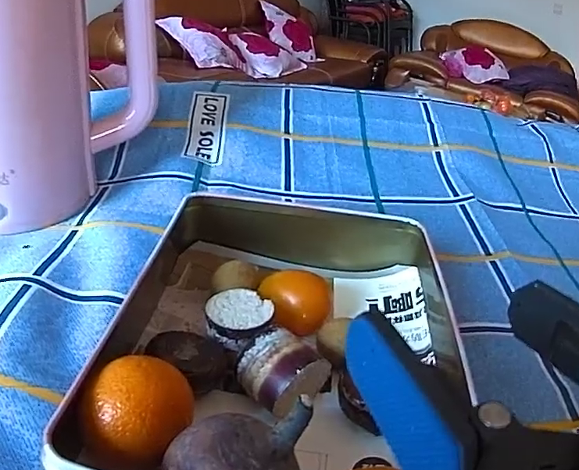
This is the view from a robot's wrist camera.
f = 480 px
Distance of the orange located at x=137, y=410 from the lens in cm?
Approximately 15.1 cm
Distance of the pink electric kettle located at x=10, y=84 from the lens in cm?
Approximately 26.3 cm
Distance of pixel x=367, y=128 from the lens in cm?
Approximately 47.3 cm
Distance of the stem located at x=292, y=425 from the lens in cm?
Approximately 15.0 cm
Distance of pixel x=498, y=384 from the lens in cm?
Approximately 24.0 cm
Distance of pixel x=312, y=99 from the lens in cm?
Approximately 48.7 cm
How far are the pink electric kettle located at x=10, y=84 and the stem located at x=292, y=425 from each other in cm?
Approximately 26.9 cm
